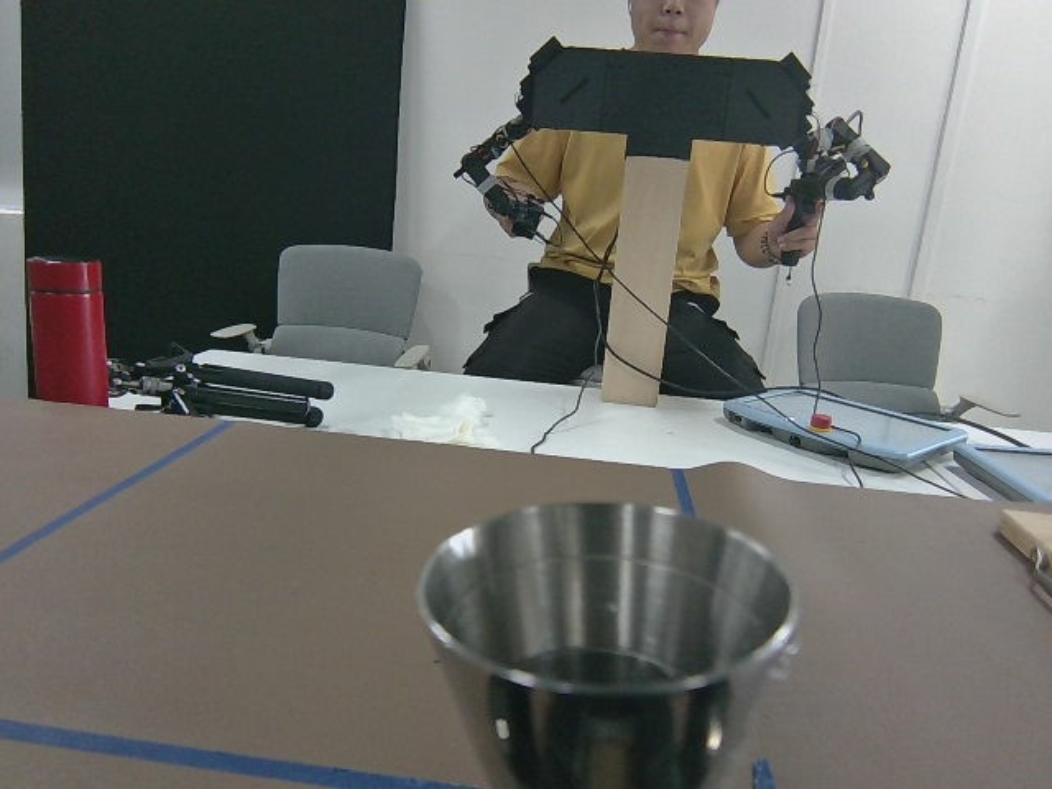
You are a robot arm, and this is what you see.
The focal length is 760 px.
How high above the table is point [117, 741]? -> Its height is 0.0 centimeters.
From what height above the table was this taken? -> It's 22.4 centimeters up.
